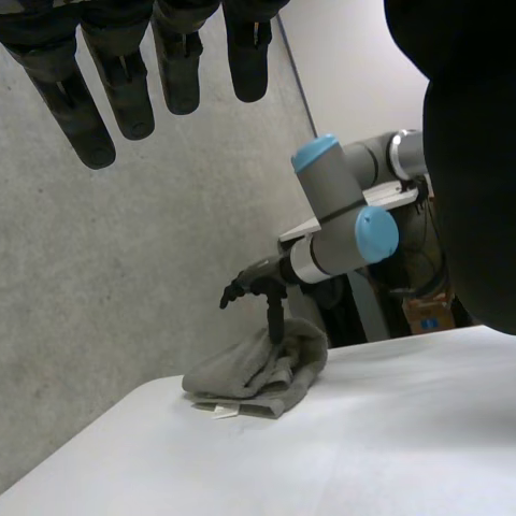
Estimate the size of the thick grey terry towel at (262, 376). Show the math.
Actual span ≈ 21.0 cm
Edge pixels: (211, 404), (327, 342)
Apparent span = √((327 − 211)² + (404 − 342)²) = 132 px
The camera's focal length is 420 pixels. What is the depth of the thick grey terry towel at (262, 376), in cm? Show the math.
Distance = focal length × actual span / apparent span = 420 × 21.0 / 132 = 66.8 cm
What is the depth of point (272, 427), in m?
0.564
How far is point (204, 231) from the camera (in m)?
1.343
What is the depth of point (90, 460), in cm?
65.8
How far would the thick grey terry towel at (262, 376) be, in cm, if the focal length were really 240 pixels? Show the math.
Distance = focal length × actual span / apparent span = 240 × 21.0 / 132 = 38.2 cm
